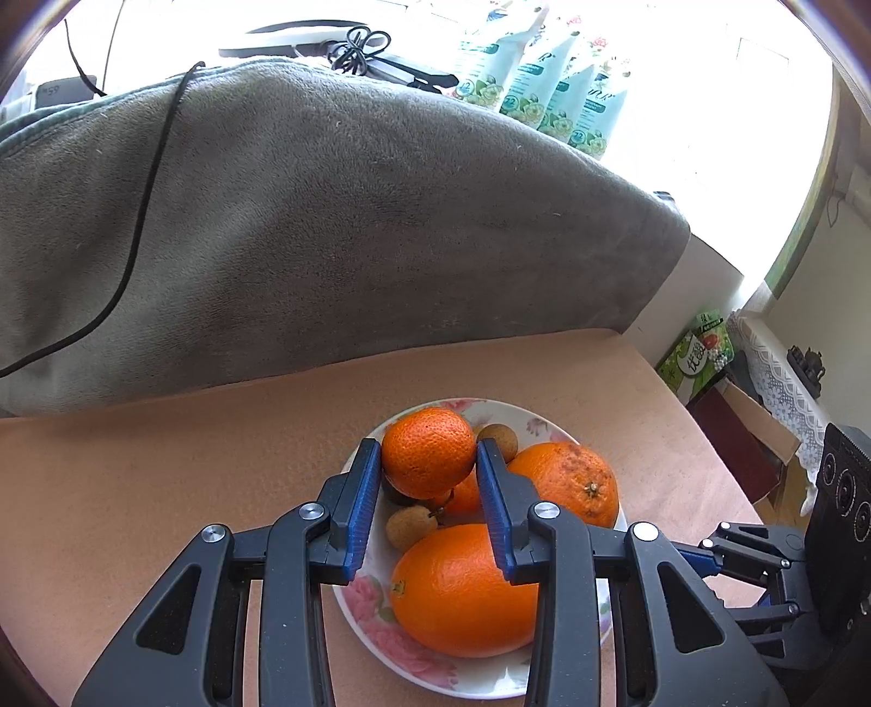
[request] Could you estimate how far the peach cloth is from the camera?
[reply] 15.8 centimeters
[request] What is the distance between the camera and the grey blanket-covered mound?
[reply] 13.8 centimeters
[request] Does the tangerine located at (428, 450) stretch wider than 5 centimeters? (yes/no)
[reply] No
[request] how far the grey blanket-covered mound located at (327, 217) from the tangerine located at (428, 450)
[reply] 11.0 centimeters
